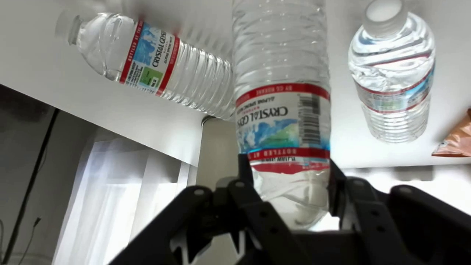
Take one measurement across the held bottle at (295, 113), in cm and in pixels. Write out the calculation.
True size ~ 5.9 cm
Edge pixels: (235, 115), (330, 112)
Size in pixels = sqrt((330 - 235)**2 + (115 - 112)**2) = 95 px
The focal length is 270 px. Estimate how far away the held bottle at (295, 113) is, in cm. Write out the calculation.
Depth = focal length * true size / size in pixels = 270 * 5.9 / 95 = 16.8 cm
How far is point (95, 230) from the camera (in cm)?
141.8
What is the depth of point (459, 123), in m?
0.36
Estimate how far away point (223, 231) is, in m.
0.12
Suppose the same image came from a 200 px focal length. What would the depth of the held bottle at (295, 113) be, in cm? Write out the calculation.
Depth = focal length * true size / size in pixels = 200 * 5.9 / 95 = 12.4 cm
